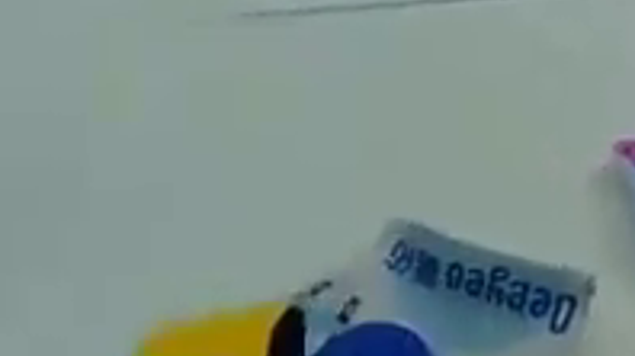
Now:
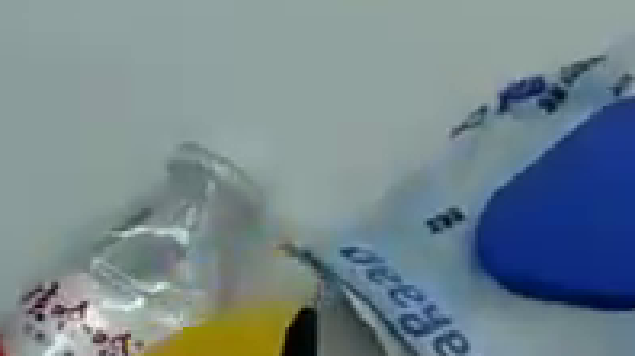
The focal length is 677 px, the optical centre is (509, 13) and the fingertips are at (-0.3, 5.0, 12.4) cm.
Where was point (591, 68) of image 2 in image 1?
[322, 292]
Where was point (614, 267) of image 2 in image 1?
out of view
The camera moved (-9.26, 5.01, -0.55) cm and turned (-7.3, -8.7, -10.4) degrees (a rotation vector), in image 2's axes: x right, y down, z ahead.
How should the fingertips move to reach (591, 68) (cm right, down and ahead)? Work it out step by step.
Match in image 1: (322, 292)
Lens distortion: too large to triangulate
Estimated depth ≈ 28.9 cm
Right of the camera = (x - centre x) · depth / focal length = (591 - 509) · 28.9 / 677 = 3.5 cm
Down from the camera = (y - centre y) · depth / focal length = (68 - 13) · 28.9 / 677 = 2.3 cm
From the fingertips = (right, down, depth) - fingertips = (3.5, 2.3, 28.9) - (-0.3, 5.0, 12.4) = (3.8, -2.7, 16.5) cm
If I closed now, would that point be between the fingertips? no
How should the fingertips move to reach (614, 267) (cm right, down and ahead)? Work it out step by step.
Match in image 1: out of view, so can't triangulate
Estimated depth ≈ 20.3 cm
Right of the camera ≈ 3.3 cm
Down from the camera ≈ 8.1 cm
From the fingertips = (right, down, depth) - fingertips = (3.3, 8.1, 20.3) - (-0.3, 5.0, 12.4) = (3.6, 3.1, 7.9) cm
If I closed now, would that point be between the fingertips? no
